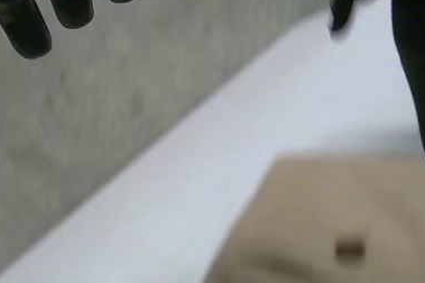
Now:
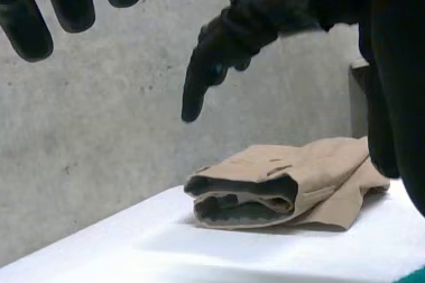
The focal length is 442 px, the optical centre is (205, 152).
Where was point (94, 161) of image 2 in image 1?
[227, 11]
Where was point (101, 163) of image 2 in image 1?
[233, 12]
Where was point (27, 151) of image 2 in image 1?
[171, 14]
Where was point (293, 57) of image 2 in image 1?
out of view
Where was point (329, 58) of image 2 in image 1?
out of view
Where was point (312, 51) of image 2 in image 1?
out of view
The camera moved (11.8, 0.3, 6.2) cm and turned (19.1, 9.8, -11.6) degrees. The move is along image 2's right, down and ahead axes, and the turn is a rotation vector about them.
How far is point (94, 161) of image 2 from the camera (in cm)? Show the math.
Same point in image 1: (227, 11)
Lens distortion: small
Corrected for the turn = (227, 11) rotated by (-19.1, -9.8, 11.6) degrees = (164, 161)
Shift in x = 164 - 94 = 70 px
Pixels from centre = 164 - 205 = -41 px
Depth = (focal length * move right - pixels from centre * move ahead) / shift = (442 * 11.8 - (-41) * 6.2) / 70 = (5215.6 - (-254.2)) / 70 = 5469.8 / 70 = 78.1 cm
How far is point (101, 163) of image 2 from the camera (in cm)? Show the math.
Same point in image 1: (233, 12)
Lens distortion: small
Corrected for the turn = (233, 12) rotated by (-19.1, -9.8, 11.6) degrees = (169, 164)
Shift in x = 169 - 101 = 68 px
Pixels from centre = 169 - 205 = -36 px
Depth = (focal length * move right - pixels from centre * move ahead) / shift = (442 * 11.8 - (-36) * 6.2) / 68 = (5215.6 - (-223.2)) / 68 = 5438.8 / 68 = 80.0 cm
